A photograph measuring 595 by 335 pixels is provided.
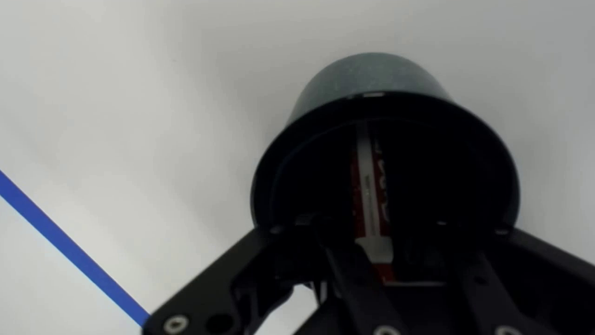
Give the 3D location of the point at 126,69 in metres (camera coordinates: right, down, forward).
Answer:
(-0.109, -0.063, 0.214)

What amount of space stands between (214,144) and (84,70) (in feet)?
0.307

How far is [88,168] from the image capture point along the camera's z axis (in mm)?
258

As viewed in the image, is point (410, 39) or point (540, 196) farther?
point (540, 196)

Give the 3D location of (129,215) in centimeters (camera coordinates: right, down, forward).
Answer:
(-13.7, 3.7, 27.6)

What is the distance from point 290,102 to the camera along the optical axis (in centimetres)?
20.9

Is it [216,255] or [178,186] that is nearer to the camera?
[178,186]

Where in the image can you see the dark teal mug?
[372, 77]

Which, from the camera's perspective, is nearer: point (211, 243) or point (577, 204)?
point (577, 204)

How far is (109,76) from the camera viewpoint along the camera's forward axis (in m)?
0.218

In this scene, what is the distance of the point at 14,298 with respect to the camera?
0.360 m

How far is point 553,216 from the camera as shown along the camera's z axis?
0.221 meters

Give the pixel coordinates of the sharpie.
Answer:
(371, 204)

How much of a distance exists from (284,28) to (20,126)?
0.209 m

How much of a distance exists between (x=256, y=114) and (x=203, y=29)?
57mm

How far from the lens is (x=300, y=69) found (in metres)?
0.198

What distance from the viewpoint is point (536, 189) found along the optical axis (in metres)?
0.214

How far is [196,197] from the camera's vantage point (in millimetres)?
257

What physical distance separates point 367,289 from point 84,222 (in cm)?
28.3
